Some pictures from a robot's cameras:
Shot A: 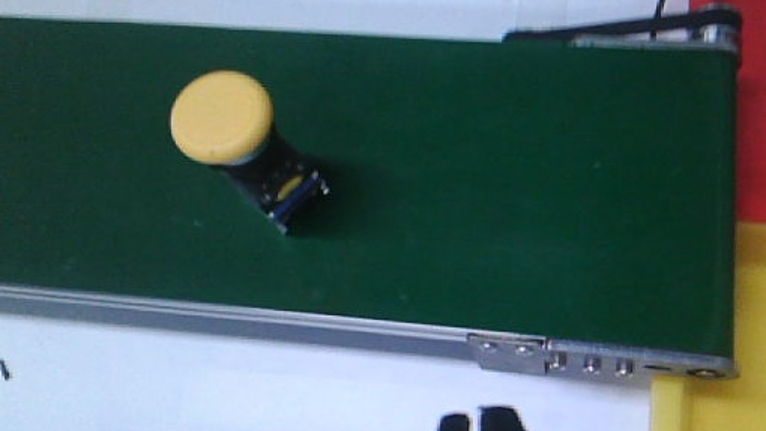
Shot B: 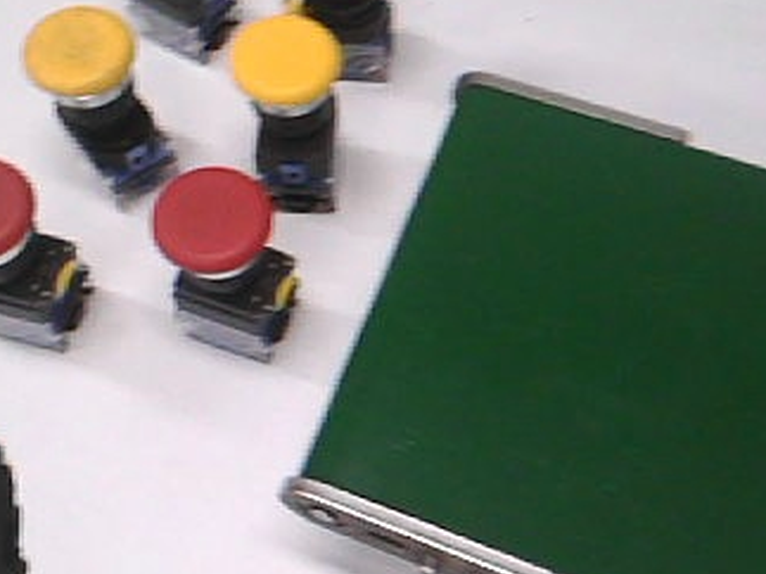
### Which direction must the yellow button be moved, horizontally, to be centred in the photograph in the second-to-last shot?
right

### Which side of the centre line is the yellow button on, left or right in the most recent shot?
left

